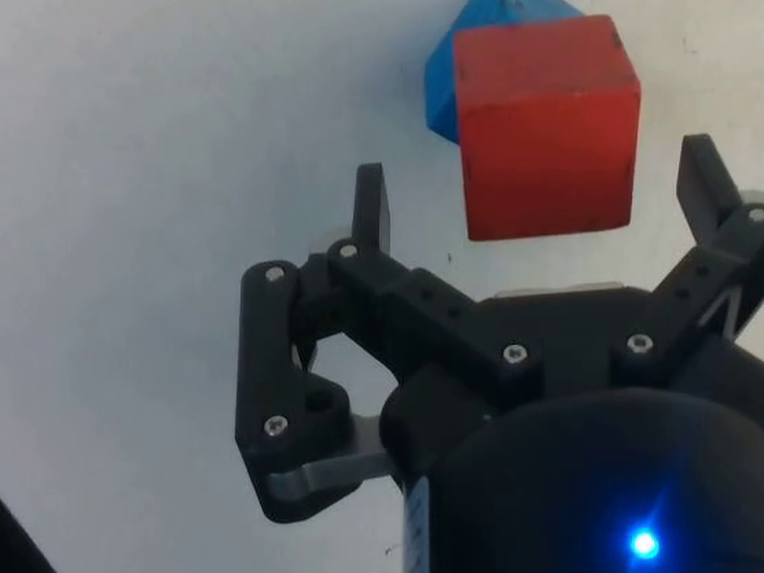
the red cube located at (544, 127) aperture needed (cm): 4.8
the blue cube located at (473, 11) camera distance (cm): 29.5
